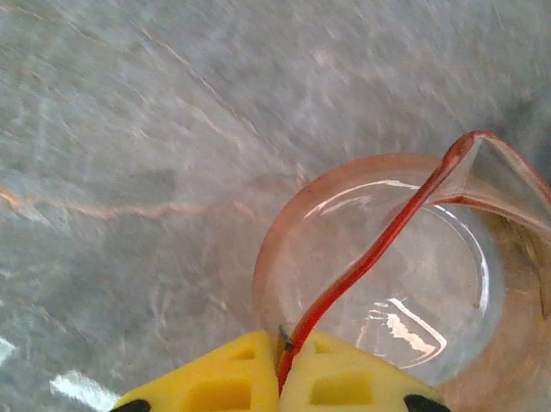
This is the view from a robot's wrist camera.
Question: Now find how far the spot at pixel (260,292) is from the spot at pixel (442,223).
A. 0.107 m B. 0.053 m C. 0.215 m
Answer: A. 0.107 m

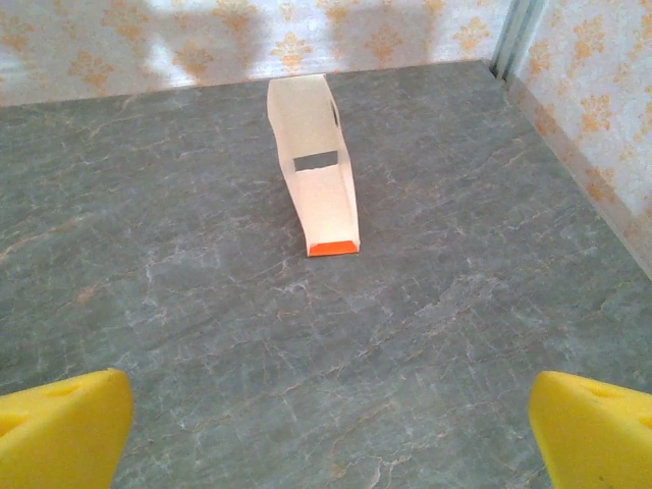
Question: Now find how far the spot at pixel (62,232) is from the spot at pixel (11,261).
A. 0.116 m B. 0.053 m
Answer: B. 0.053 m

